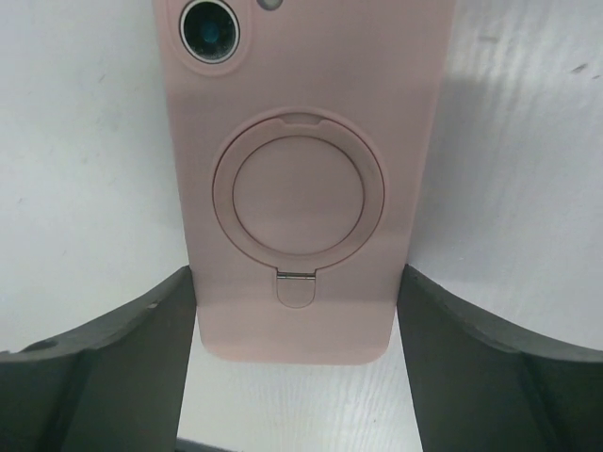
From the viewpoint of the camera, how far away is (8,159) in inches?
6.57

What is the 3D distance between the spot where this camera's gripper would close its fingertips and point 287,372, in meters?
0.079

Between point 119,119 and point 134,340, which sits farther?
point 119,119

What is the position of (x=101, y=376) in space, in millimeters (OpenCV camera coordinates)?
(-40, 29, 73)

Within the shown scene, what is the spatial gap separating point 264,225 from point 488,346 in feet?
0.250

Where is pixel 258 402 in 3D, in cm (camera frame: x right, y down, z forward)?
(-2.6, 10.3, 22.0)

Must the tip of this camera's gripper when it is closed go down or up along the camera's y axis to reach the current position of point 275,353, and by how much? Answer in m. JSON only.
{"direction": "down", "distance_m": 0.034}

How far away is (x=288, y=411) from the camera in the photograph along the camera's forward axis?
0.217m

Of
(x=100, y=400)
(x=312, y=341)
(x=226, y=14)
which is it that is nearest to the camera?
(x=100, y=400)

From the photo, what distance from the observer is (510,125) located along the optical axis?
11.6 centimetres

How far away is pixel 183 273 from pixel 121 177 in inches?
2.31

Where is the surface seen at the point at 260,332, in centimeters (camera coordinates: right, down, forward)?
(-1.7, 4.1, 14.9)

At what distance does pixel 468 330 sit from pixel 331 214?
55 millimetres

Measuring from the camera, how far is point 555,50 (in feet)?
0.340

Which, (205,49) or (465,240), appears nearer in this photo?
(205,49)

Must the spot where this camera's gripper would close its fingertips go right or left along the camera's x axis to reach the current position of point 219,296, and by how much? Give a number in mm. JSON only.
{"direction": "left", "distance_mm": 31}

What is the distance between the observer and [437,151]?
0.125 m

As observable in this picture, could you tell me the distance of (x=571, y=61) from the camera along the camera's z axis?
10.4cm

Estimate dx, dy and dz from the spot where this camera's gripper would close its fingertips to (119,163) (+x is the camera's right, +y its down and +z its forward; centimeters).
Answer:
(-7.6, -4.6, 0.5)

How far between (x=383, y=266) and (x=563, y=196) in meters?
0.065

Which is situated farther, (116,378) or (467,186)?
(467,186)

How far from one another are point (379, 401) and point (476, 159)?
138mm

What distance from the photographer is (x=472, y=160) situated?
4.87 inches

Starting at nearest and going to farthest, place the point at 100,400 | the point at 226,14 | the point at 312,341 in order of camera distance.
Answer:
the point at 100,400 < the point at 226,14 < the point at 312,341

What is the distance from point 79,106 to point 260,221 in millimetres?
90

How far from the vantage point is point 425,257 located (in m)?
0.146

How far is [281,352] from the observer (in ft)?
0.506
